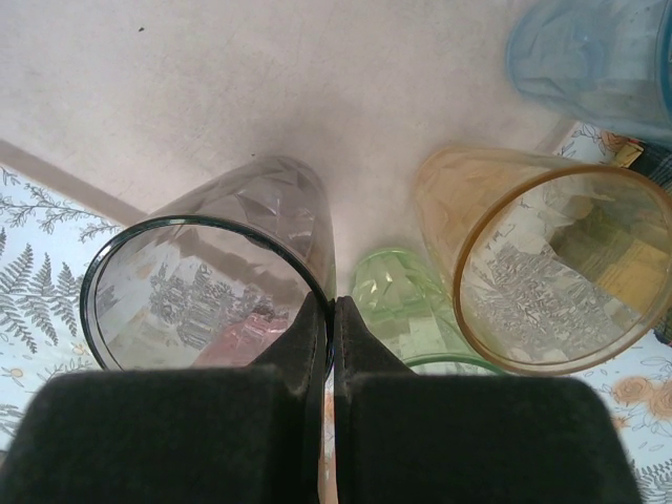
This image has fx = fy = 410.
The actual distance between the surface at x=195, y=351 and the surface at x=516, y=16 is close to 25 cm.
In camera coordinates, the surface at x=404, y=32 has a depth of 24 cm.
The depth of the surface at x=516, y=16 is 24 cm.
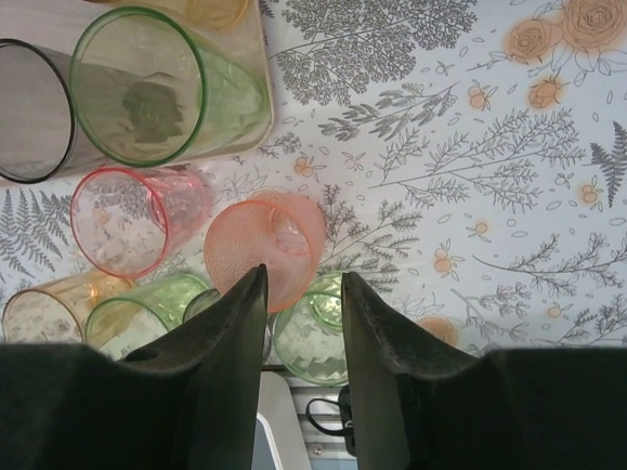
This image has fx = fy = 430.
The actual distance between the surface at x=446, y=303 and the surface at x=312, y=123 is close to 19 cm.
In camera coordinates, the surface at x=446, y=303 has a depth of 36 cm.
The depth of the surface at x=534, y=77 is 30 cm.
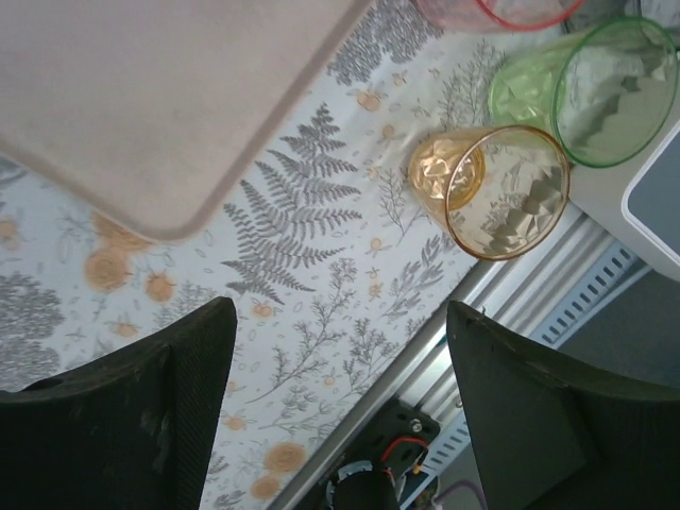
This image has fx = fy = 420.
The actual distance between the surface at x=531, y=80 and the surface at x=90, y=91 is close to 28 cm.
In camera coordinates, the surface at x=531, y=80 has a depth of 26 cm.
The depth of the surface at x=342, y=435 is 41 cm.
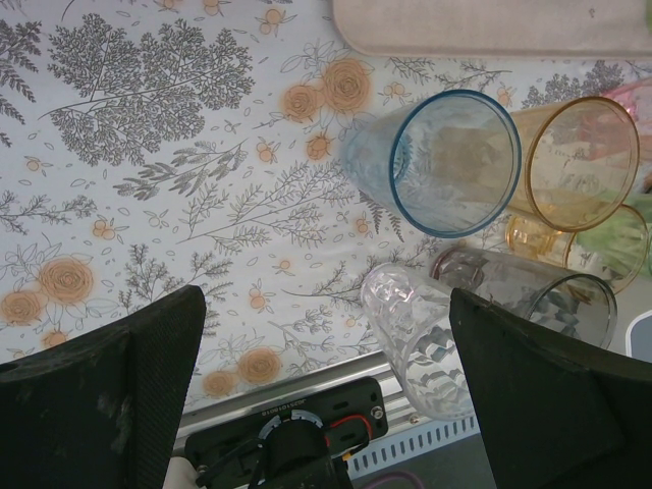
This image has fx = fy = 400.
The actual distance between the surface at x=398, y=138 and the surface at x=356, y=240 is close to 17 cm.
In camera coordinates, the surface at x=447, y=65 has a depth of 35 cm.
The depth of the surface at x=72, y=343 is 9 cm.
